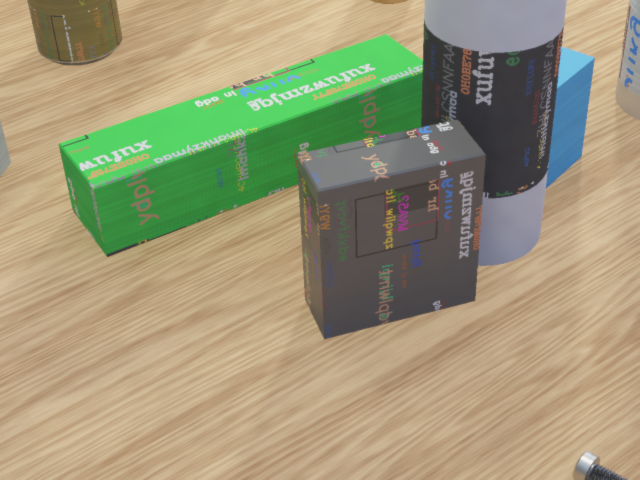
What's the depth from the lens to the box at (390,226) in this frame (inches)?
It's roughly 19 inches from the lens.
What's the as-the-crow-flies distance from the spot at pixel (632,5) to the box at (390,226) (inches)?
9 inches
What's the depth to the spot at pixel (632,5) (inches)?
About 24 inches from the camera.
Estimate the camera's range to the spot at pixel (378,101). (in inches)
Around 23 inches.
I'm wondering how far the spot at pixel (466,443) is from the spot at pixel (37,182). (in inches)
The distance is about 11 inches.
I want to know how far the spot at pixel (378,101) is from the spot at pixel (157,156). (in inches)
Straight line: 5 inches.
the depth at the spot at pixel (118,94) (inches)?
Maybe 26 inches.
